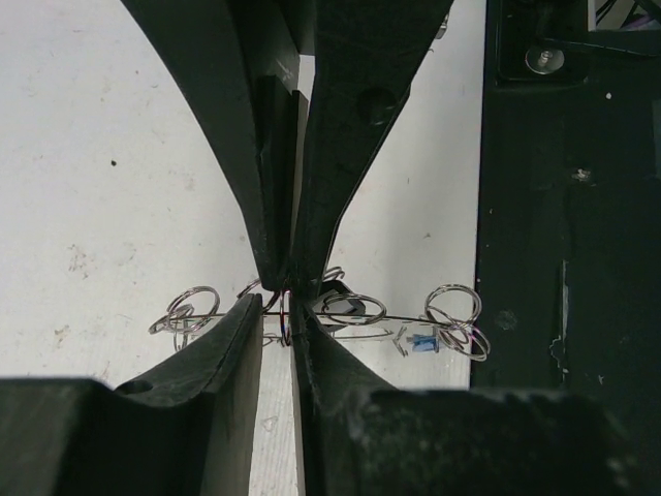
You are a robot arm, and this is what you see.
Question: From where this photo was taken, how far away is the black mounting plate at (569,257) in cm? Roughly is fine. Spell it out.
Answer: Thirty-five centimetres.

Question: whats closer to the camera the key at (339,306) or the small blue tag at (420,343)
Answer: The key.

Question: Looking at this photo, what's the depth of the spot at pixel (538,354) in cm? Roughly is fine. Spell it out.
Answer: Thirty-four centimetres.

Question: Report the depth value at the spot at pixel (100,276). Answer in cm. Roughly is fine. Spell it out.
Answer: Thirty-nine centimetres.

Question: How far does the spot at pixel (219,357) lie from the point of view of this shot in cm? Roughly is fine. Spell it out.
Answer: Nine centimetres.

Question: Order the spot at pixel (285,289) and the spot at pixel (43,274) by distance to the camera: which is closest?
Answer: The spot at pixel (285,289).

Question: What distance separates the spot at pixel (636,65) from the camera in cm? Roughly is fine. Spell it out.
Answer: Thirty-nine centimetres.

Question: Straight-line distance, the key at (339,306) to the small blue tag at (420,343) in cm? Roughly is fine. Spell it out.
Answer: Twenty centimetres.

